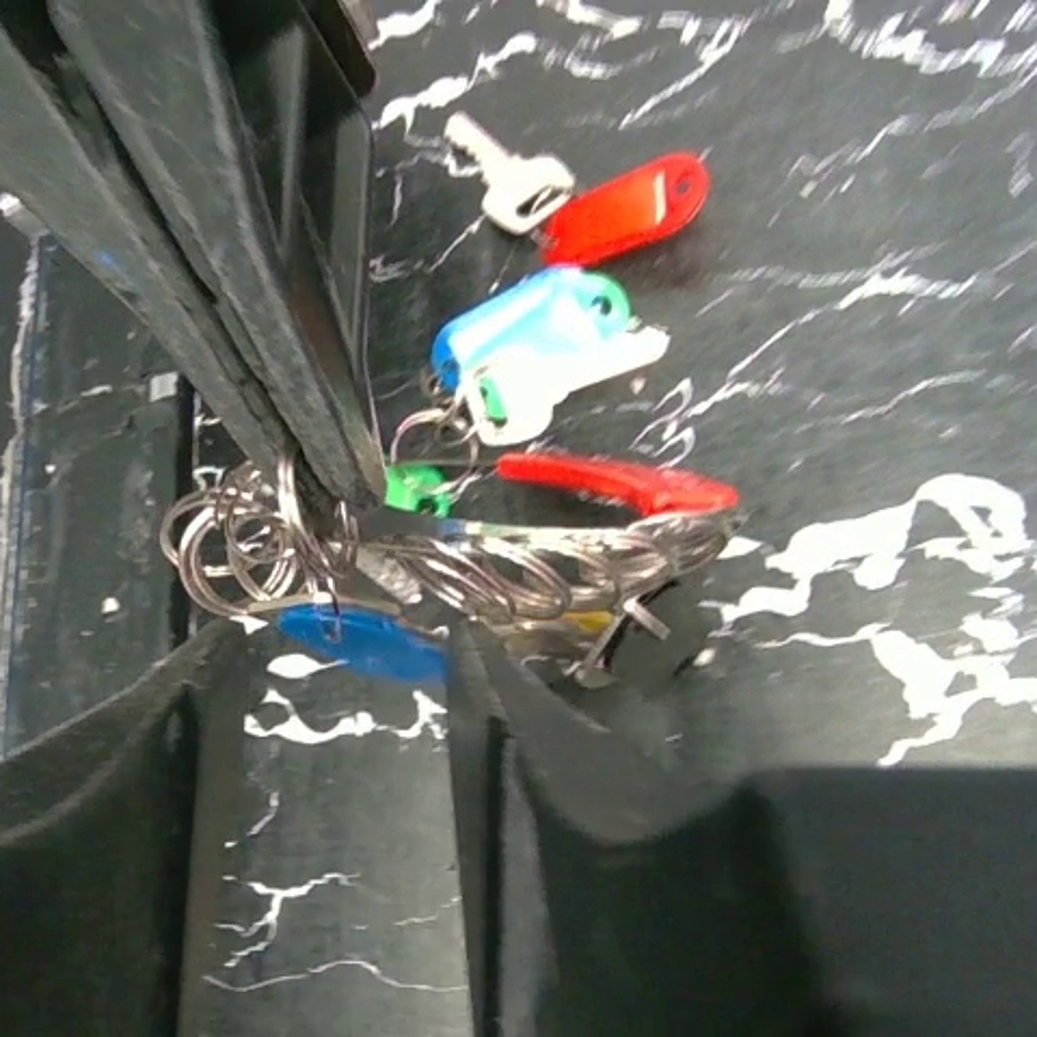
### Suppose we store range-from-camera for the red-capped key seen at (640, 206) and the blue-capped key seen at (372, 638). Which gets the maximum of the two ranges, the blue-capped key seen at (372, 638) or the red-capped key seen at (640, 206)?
the red-capped key

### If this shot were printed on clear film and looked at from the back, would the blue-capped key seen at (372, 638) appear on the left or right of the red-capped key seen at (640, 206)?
right

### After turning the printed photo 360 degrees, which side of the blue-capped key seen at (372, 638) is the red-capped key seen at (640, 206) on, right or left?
right

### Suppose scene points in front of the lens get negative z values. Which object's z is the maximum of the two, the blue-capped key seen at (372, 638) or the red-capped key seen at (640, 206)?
the blue-capped key

